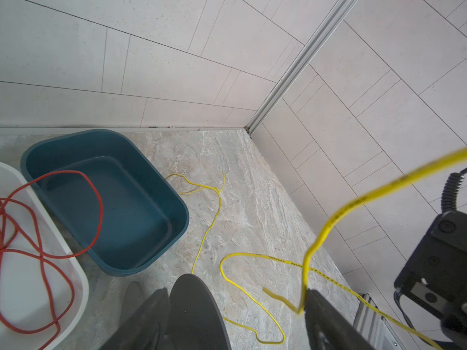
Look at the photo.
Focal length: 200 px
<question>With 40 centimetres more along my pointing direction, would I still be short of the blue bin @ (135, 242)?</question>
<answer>No</answer>
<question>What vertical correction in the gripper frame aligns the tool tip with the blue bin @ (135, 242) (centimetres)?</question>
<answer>It's 15.8 centimetres down in the gripper's frame.</answer>
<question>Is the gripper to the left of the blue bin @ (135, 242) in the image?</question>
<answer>No</answer>
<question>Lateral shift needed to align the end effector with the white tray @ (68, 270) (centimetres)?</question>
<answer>Something like 22.1 centimetres left.</answer>
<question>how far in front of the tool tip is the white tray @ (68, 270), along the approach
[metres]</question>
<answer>Looks like 0.127 metres.</answer>
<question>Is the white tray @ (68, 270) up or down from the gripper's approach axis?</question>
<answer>It's down in the gripper's frame.</answer>
